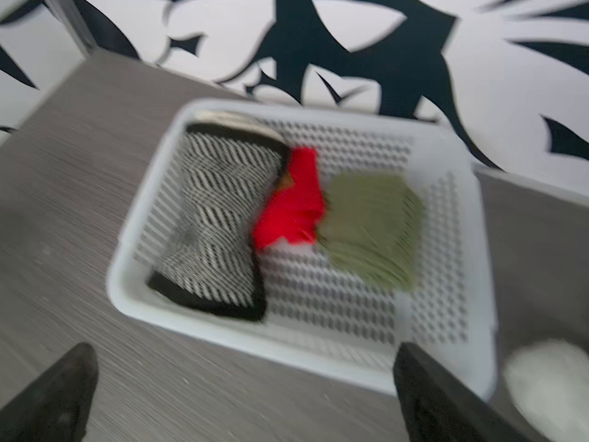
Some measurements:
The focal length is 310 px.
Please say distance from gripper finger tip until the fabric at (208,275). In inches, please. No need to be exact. 9 in
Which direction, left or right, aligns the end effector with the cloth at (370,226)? right
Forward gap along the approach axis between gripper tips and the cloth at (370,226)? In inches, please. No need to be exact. 9 in
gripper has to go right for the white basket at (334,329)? yes
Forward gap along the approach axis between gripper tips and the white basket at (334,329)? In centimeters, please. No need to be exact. 18 cm
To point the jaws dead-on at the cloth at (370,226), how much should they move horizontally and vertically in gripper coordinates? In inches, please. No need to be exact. right 5 in, then down 4 in
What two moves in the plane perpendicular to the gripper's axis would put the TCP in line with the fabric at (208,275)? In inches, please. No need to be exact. left 2 in, then down 5 in
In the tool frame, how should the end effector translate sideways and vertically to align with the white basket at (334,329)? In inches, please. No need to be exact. right 3 in, then down 8 in
